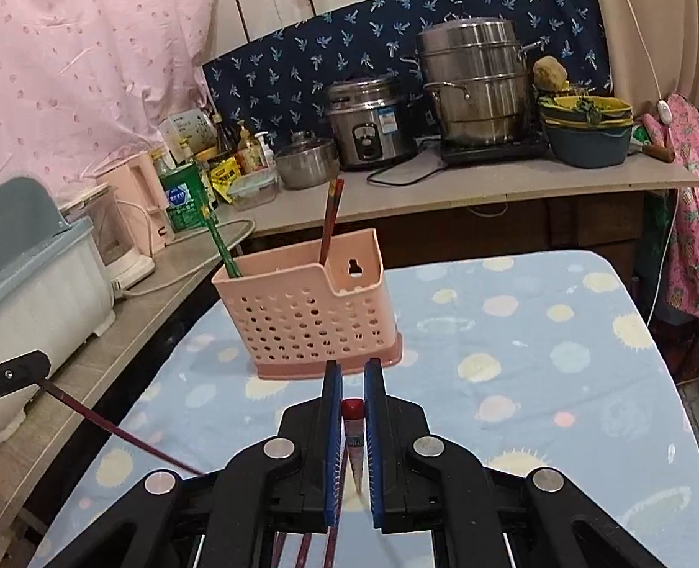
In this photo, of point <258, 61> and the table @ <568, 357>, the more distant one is point <258, 61>.
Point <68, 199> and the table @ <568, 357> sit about 40.6 inches from each other.
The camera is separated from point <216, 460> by 14.6 inches.
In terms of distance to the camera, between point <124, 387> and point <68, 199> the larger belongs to point <68, 199>.
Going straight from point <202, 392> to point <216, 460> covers 5.0 inches.
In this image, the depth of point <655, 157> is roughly 27.9 inches.
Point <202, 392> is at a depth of 18.7 inches.
